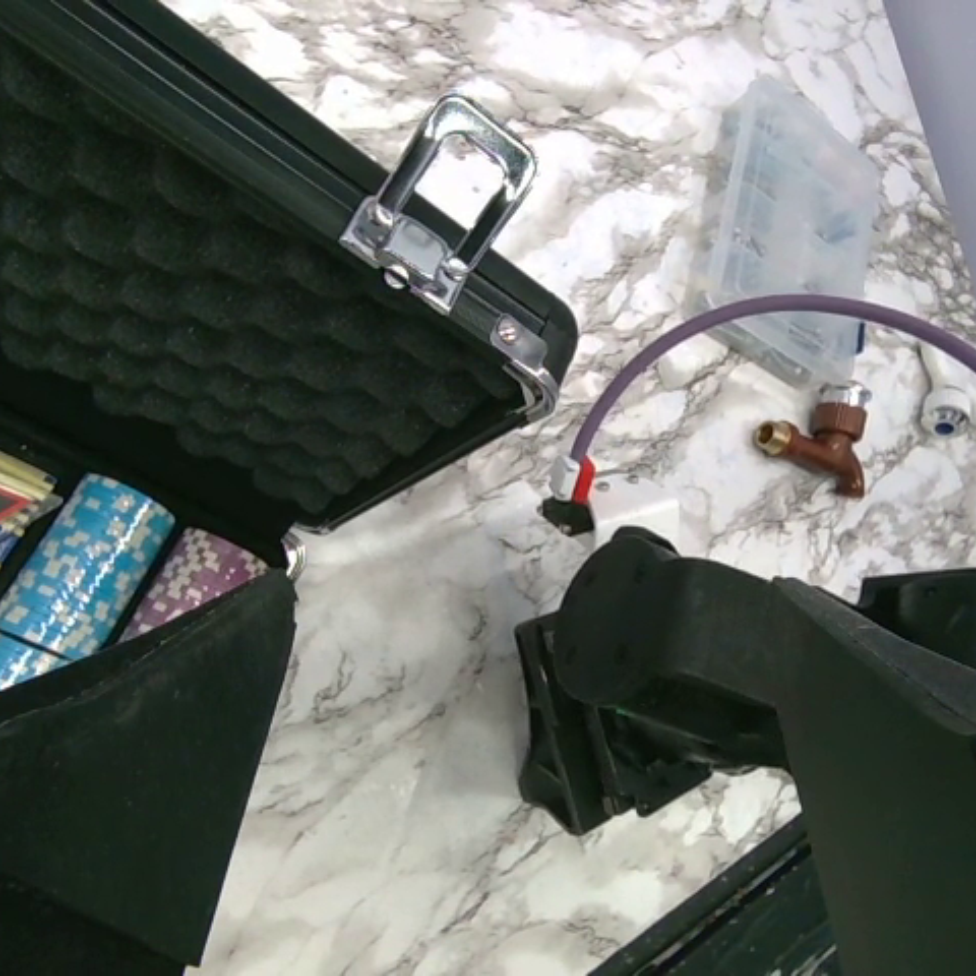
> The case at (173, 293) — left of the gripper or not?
Yes.
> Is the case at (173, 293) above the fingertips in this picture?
Yes.
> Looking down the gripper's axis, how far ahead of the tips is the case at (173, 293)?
Approximately 0.117 m.
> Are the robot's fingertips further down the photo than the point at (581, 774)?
No.
